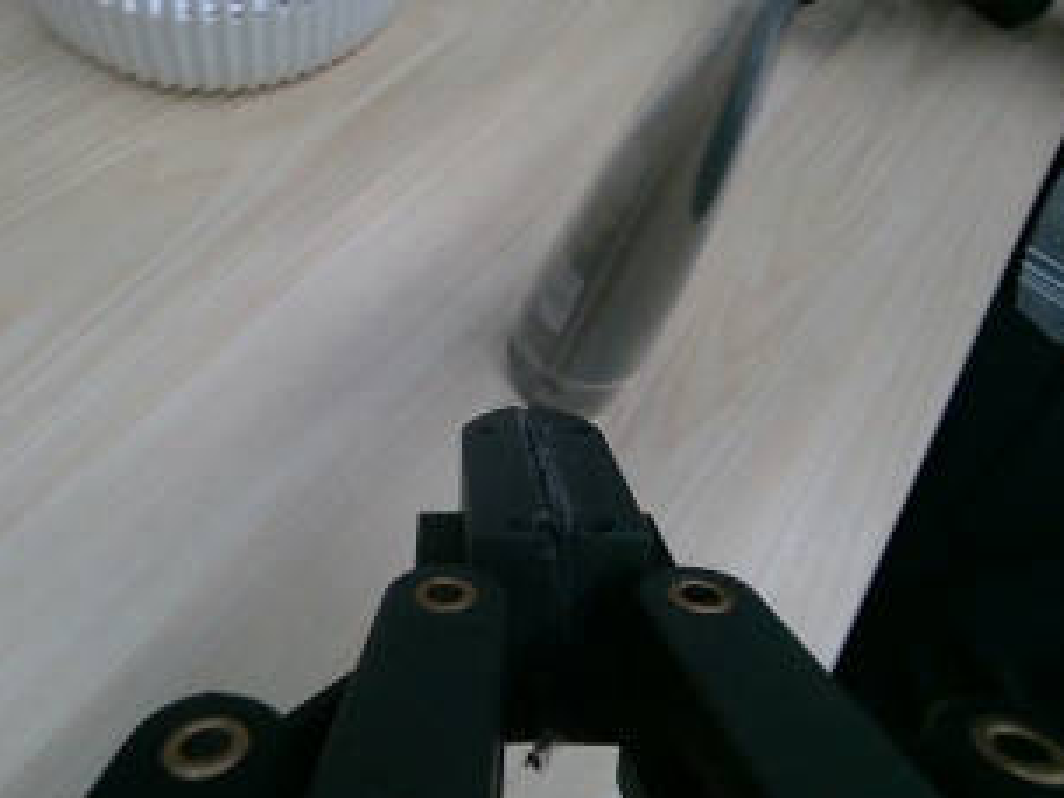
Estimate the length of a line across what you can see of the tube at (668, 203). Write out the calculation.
Real size ~ 2.6 cm
Edge pixels: (604, 167), (708, 225)
Apparent size = sqrt((708 - 604)**2 + (225 - 167)**2) = 119 px
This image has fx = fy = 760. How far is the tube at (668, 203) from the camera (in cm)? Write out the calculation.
Depth = focal length * real size / apparent size = 760 * 2.6 / 119 = 16.6 cm
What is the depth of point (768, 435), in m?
0.237
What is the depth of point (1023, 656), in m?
0.293
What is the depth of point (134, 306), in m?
0.220
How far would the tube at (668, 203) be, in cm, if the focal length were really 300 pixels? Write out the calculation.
Depth = focal length * real size / apparent size = 300 * 2.6 / 119 = 6.6 cm
